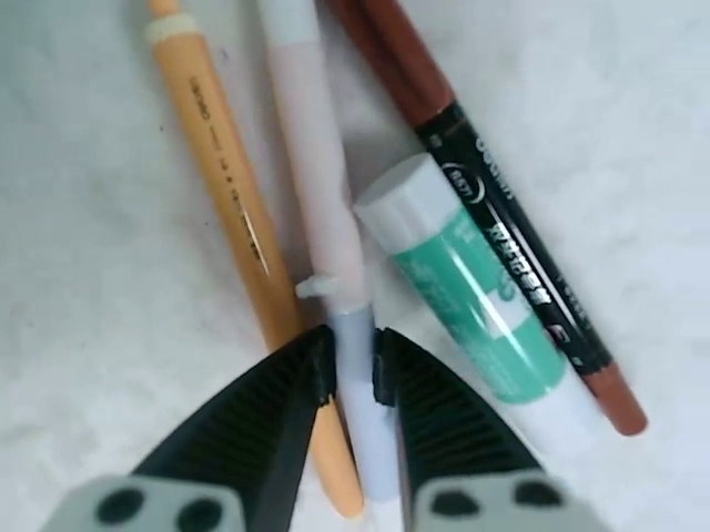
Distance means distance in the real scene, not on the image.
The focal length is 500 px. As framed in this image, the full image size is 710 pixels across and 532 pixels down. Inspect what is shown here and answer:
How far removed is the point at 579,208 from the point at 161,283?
0.116 meters

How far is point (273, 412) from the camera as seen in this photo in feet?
0.320

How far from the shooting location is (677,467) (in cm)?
17.2

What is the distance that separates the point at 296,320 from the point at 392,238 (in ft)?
0.127

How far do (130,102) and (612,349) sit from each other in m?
0.151

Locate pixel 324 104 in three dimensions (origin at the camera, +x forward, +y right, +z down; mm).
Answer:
(118, -10, -38)

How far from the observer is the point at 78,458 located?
0.511ft

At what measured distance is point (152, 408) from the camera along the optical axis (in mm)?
150

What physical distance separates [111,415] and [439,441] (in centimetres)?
10.9

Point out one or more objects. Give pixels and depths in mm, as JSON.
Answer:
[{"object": "pale pen", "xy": [316, 166], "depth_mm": 121}, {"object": "brown marker", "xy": [499, 222], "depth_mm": 128}, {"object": "orange pen", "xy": [223, 188], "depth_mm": 123}, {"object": "green glue stick", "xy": [466, 288], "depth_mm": 122}]

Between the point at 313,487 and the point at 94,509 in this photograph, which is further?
the point at 313,487

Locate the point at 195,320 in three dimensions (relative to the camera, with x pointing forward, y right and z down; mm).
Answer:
(141, -48, 15)

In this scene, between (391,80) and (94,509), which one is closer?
(94,509)

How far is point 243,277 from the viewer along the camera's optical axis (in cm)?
13.3

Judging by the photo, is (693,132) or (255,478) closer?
(255,478)

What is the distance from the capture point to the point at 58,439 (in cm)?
15.3

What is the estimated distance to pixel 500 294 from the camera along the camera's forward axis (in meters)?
0.125

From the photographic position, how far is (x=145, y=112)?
12.1 cm
